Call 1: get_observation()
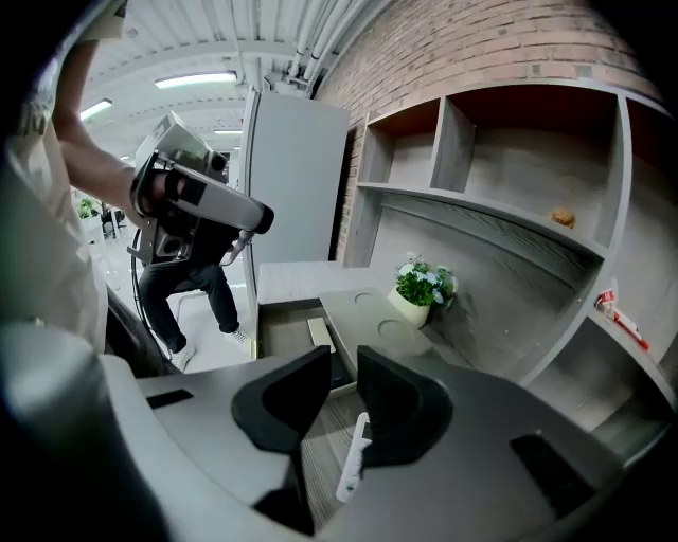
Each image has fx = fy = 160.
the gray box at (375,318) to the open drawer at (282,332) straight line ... 21 centimeters
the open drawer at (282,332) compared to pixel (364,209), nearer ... The open drawer at (282,332)
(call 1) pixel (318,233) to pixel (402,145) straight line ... 67 centimeters
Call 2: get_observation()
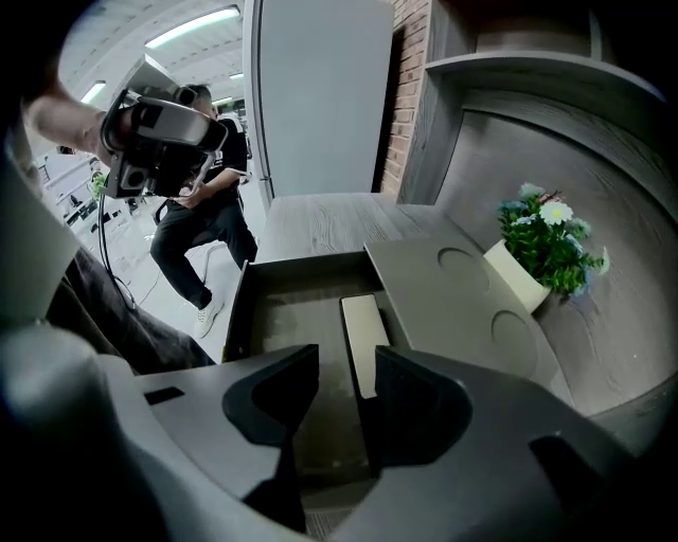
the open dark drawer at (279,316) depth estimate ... 17 centimeters
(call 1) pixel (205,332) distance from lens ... 94 centimeters
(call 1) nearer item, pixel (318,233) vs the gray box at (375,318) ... The gray box at (375,318)
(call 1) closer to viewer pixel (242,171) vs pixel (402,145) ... Pixel (402,145)
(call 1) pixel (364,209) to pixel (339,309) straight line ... 39 centimeters
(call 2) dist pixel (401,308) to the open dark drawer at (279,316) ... 13 centimeters
